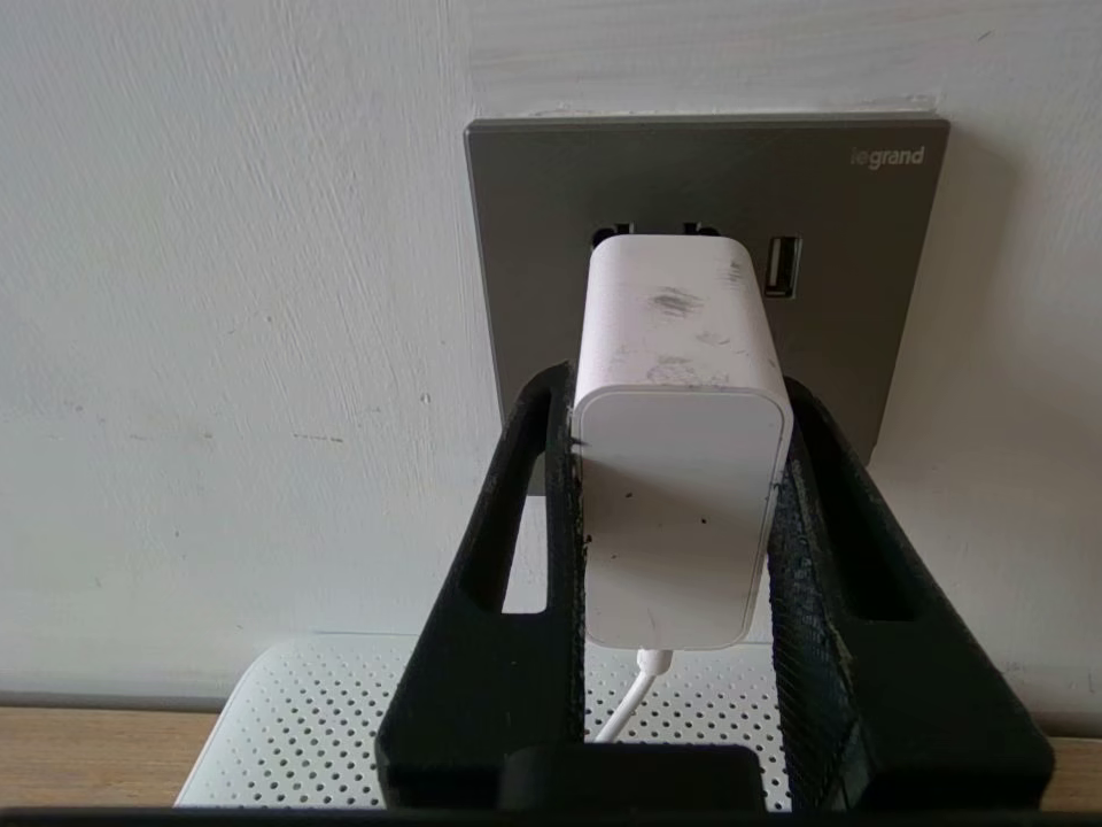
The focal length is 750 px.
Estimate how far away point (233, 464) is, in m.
0.19
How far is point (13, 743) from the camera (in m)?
0.24
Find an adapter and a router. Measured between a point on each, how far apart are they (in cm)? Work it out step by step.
Adapter: at (681, 460), depth ~ 10.4 cm
Router: at (326, 725), depth ~ 20.2 cm
Gap across the image ~ 11.6 cm
Depth gap = 20.2 - 10.4 = 9.8 cm
Straight-line distance = sqrt(gap across the image**2 + depth gap**2) = sqrt(11.6**2 + 9.8**2) = 15.2 cm
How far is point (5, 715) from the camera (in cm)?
24.5
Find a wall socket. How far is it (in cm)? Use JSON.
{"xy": [705, 185], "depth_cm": 12.9}
